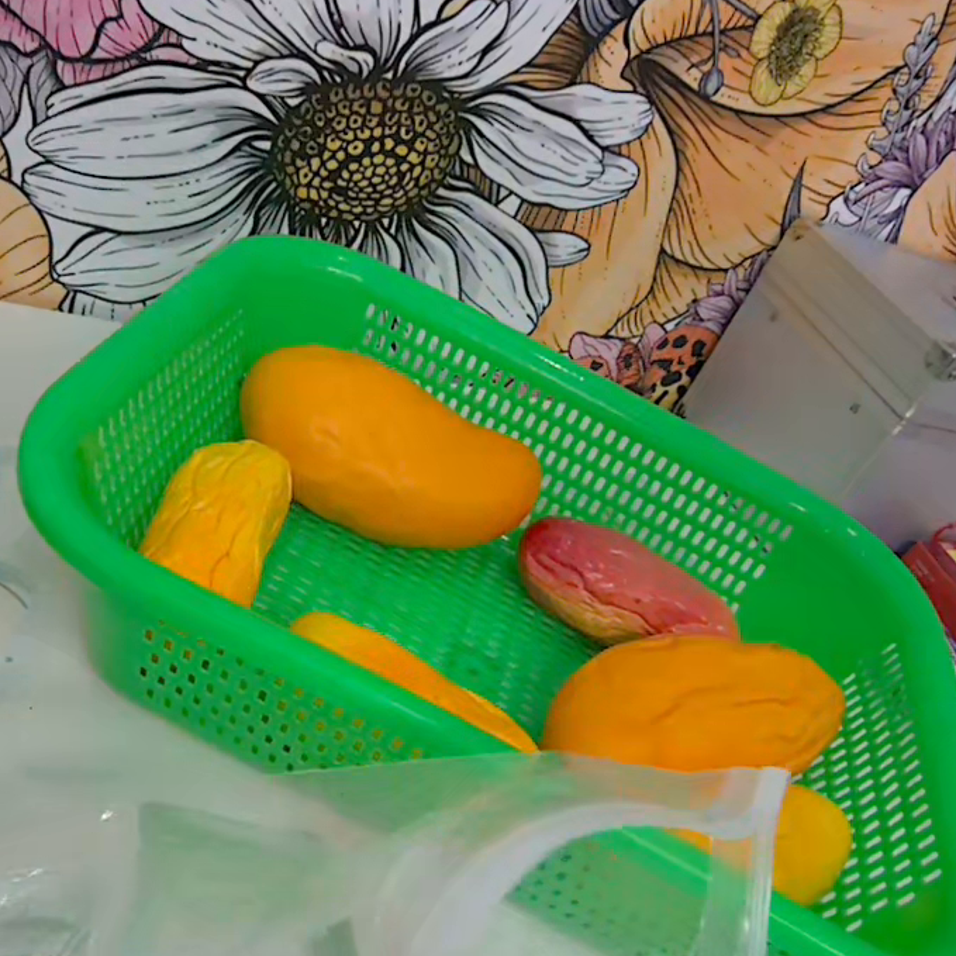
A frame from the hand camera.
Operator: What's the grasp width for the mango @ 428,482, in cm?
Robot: 7.5 centimeters
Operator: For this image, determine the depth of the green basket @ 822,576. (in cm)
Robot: 48.7 centimeters
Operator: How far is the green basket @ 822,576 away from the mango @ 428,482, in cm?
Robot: 21.1 centimeters
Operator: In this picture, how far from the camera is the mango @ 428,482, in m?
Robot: 0.449 meters
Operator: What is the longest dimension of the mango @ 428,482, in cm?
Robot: 14.7 centimeters
